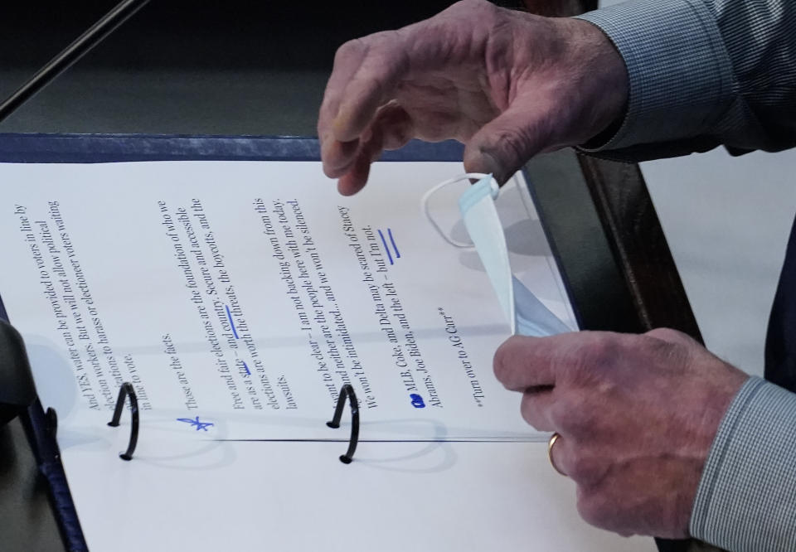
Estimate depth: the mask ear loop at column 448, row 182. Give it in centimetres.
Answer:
Approximately 69.9 centimeters.
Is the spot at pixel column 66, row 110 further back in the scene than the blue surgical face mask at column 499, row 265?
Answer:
Yes.
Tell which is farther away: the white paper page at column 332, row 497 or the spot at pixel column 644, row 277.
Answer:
The spot at pixel column 644, row 277.
